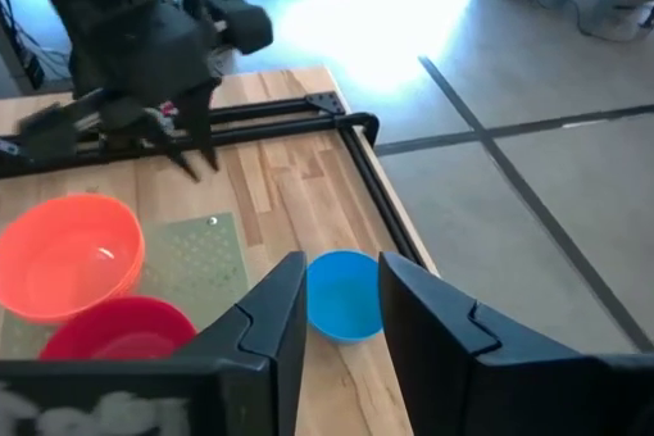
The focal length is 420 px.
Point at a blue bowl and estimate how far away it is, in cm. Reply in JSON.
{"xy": [341, 276], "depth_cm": 56.6}
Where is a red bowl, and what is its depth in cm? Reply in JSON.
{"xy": [132, 327], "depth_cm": 34.9}
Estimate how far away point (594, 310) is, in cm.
156.8
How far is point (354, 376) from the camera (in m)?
0.498
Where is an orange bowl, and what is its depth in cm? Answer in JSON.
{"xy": [64, 263], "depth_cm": 37.7}
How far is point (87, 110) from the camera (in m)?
0.265
